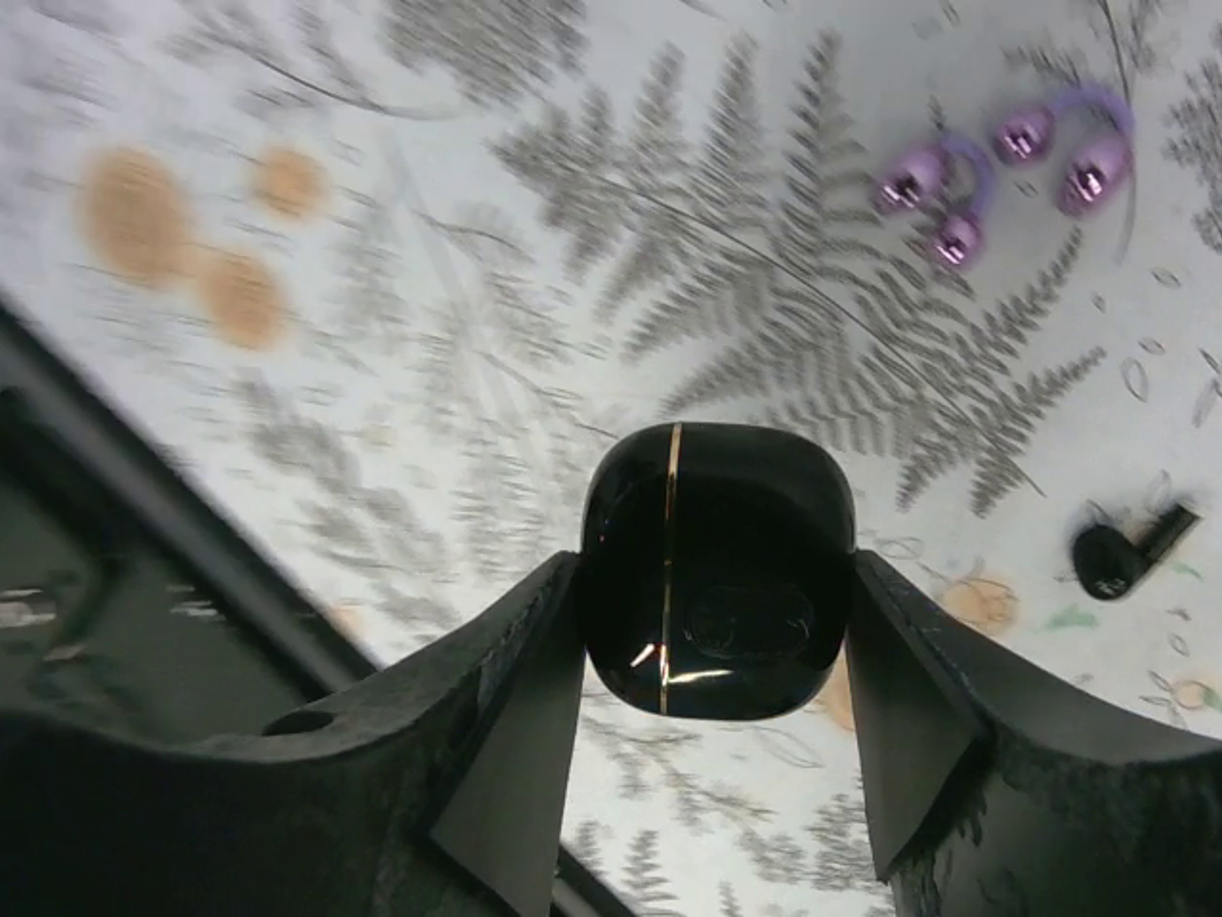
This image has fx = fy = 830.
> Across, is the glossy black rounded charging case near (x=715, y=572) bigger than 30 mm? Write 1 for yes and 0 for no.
1
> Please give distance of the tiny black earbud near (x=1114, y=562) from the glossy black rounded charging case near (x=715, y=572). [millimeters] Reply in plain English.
From the tiny black earbud near (x=1114, y=562) to the glossy black rounded charging case near (x=715, y=572) it is 120 mm.
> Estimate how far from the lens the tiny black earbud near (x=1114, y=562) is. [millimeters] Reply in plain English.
The depth of the tiny black earbud near (x=1114, y=562) is 197 mm.
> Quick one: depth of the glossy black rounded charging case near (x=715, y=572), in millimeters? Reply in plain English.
In camera coordinates, the glossy black rounded charging case near (x=715, y=572) has a depth of 125 mm.
